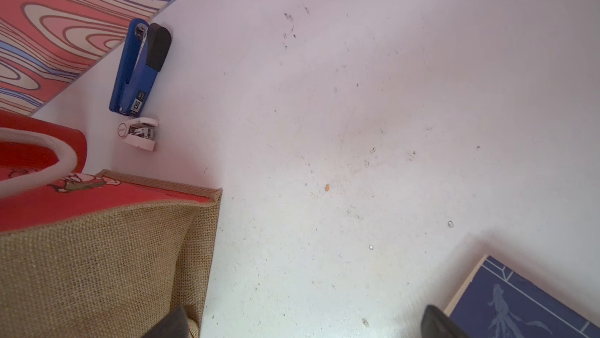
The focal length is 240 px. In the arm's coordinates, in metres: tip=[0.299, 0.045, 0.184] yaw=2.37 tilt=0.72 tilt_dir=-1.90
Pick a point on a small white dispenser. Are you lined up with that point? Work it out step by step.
Small white dispenser: at (138, 133)
Spot straight below the gripper: (365, 263)
Offset right in the image ≈ -0.351 m
Offset up in the image ≈ 0.172 m
Image right, in the arm's axes = (cos(yaw), sin(yaw)) = (cos(2.37), sin(2.37)) = (-0.717, 0.697)
Image up, in the arm's axes = (-sin(yaw), cos(yaw)) = (-0.697, -0.717)
Move = offset right × image right + offset up × image up = -0.351 × (-0.717, 0.697) + 0.172 × (-0.697, -0.717) = (0.132, -0.368) m
New position = tip + move = (0.299, 0.045) + (0.132, -0.368) = (0.431, -0.323) m
Distance to move = √(0.132² + (-0.368)²) = 0.391 m
Lined up (within 0.02 m)? 0.391 ≥ 0.02, so no
